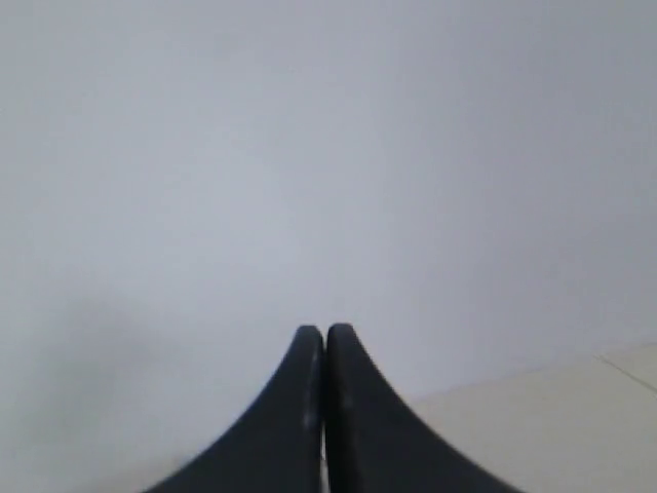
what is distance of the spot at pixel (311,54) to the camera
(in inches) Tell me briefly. 23.6 inches or so.
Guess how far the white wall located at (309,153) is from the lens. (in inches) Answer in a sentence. It's about 24.6 inches away.
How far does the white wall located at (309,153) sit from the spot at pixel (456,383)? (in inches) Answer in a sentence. It's about 14.6 inches.
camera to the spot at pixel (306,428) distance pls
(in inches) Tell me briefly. Estimated at 3.0 inches.
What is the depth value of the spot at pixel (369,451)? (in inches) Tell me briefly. Approximately 2.7 inches.
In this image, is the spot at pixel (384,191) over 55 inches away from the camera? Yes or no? No.
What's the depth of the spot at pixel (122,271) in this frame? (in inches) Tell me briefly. Roughly 25.4 inches.
